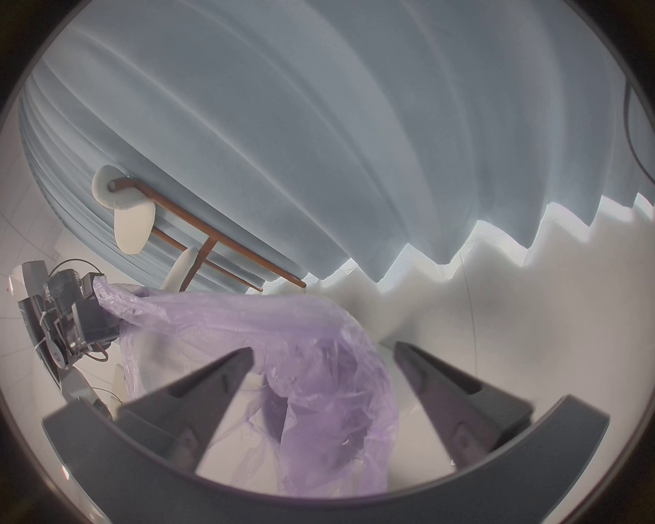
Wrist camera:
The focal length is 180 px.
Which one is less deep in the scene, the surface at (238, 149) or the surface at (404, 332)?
The surface at (238, 149)
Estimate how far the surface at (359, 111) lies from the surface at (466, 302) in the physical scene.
0.407 m
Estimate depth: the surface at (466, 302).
0.323 m
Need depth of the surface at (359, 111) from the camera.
0.165 m
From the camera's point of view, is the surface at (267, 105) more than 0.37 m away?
No
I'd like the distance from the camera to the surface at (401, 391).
0.316 m
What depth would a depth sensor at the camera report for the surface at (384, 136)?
0.174 m
